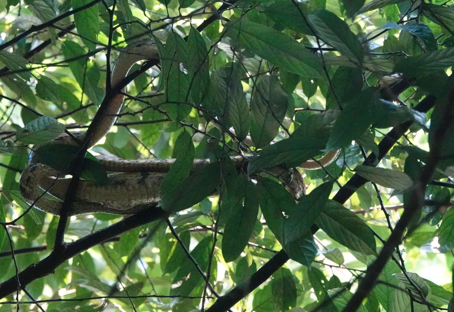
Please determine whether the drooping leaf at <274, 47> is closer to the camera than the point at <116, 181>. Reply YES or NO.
YES
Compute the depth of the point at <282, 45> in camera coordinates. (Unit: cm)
86.6 cm, roughly.
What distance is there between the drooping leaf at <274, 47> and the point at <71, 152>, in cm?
Just about 41.4 cm.
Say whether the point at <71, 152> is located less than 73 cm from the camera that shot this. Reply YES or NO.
NO
